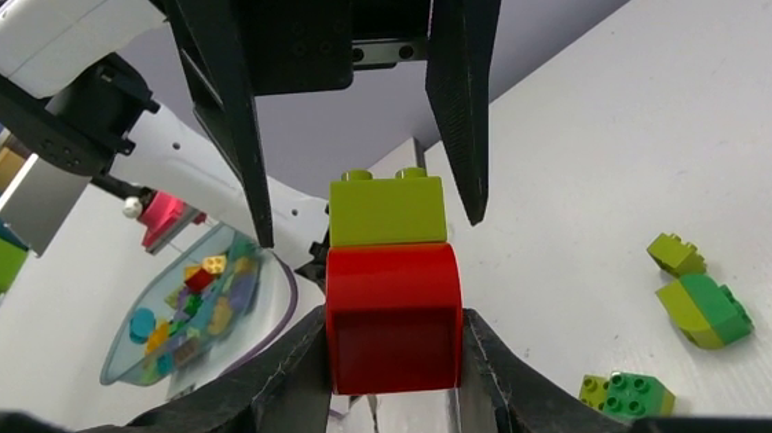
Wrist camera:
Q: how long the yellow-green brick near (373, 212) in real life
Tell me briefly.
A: It's 0.030 m long.
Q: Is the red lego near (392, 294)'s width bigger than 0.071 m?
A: no
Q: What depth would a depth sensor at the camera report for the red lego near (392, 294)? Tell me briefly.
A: Close to 0.126 m.
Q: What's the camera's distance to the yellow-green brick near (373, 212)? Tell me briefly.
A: Approximately 0.142 m.
